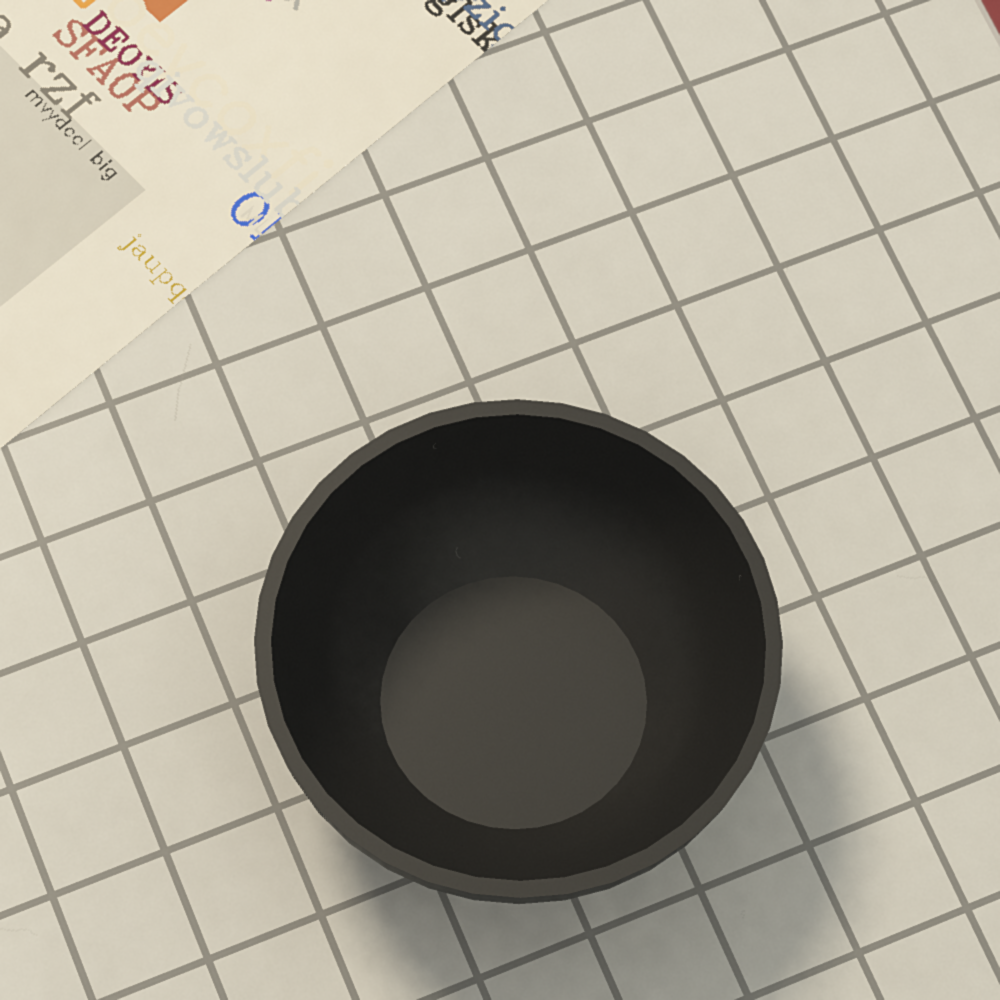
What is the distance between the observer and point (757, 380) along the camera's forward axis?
68.4cm

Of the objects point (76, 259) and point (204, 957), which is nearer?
point (204, 957)

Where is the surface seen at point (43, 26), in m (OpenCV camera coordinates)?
(-0.092, -0.095, 0.709)

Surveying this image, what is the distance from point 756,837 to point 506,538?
0.07 meters

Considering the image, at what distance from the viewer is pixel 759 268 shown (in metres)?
0.69

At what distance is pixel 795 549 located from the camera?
671 millimetres

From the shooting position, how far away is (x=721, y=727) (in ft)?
2.09

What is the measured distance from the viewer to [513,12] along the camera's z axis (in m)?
0.71

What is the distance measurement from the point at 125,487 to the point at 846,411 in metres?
0.14

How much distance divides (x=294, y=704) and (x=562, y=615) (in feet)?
0.19

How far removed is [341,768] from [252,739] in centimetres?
2.4

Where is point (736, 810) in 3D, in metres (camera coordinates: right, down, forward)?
(0.044, 0.057, 0.651)

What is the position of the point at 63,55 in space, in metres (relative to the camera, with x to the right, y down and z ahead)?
(-0.088, -0.089, 0.707)

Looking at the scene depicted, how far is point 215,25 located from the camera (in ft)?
2.33

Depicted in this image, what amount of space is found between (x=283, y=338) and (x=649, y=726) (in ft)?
0.35

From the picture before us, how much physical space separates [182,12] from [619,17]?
8.8cm

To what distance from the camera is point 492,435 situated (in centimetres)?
64.6

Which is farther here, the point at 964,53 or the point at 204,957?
the point at 964,53

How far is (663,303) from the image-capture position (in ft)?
2.26

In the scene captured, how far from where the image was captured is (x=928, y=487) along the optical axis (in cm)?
67.6
